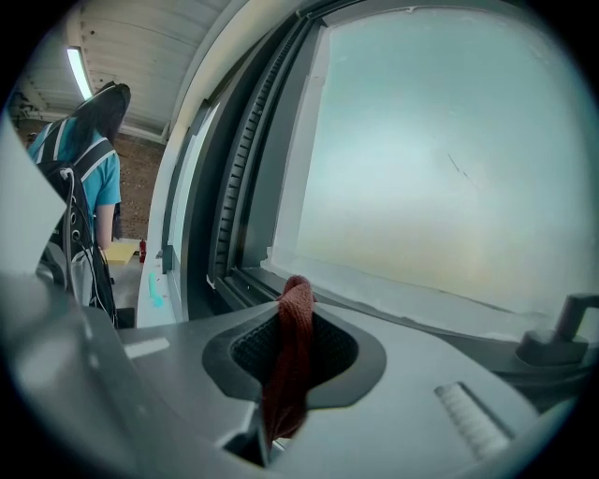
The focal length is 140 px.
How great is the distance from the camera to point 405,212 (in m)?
0.12

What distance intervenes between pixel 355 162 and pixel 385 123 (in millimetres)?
65

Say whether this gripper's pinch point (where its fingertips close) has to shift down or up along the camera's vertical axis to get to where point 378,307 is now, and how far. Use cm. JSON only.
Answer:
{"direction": "down", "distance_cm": 2.1}

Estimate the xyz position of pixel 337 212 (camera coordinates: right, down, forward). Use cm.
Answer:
(4.6, -2.7, 16.4)

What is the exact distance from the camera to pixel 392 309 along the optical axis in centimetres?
11.6

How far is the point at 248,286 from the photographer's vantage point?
0.16 m

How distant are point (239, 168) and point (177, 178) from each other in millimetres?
1856

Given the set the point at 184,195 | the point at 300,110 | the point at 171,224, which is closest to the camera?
the point at 300,110

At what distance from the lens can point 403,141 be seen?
117 mm

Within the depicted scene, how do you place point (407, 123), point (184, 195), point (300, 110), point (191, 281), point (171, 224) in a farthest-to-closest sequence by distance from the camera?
point (171, 224) → point (184, 195) → point (300, 110) → point (191, 281) → point (407, 123)

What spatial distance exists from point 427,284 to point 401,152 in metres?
0.14

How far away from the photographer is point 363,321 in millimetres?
71

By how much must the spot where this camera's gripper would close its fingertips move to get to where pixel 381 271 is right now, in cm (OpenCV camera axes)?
(8.9, -1.7, 2.2)

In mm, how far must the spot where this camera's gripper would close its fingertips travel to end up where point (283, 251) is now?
110

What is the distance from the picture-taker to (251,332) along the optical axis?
6.2cm

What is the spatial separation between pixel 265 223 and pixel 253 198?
41 mm

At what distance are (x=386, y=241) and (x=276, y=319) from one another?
12.1 cm

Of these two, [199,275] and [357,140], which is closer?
[357,140]

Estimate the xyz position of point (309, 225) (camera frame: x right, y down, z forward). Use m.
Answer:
(0.014, -0.013, 0.187)

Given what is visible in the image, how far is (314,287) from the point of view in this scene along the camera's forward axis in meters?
0.17

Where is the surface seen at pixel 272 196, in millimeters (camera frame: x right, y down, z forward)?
(-40, -59, 210)

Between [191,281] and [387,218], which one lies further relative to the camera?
[191,281]

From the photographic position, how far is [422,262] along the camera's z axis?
10.5 centimetres

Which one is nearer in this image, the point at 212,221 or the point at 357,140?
the point at 357,140

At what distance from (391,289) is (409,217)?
7.2 cm

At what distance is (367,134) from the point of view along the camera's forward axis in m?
0.14

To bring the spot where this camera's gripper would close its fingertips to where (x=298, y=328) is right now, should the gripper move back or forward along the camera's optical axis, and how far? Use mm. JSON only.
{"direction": "back", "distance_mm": 28}
